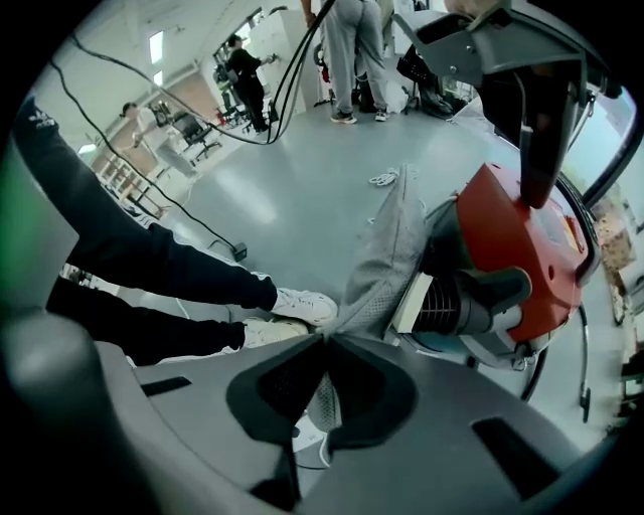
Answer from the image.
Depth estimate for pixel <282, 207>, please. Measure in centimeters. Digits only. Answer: 75.0
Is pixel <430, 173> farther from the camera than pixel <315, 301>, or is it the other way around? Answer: pixel <430, 173>
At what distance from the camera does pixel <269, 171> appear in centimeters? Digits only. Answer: 96.1
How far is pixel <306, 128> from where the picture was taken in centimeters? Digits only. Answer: 128.0
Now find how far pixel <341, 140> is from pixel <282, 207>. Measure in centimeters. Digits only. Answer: 78.1
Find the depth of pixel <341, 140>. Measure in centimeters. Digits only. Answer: 99.8
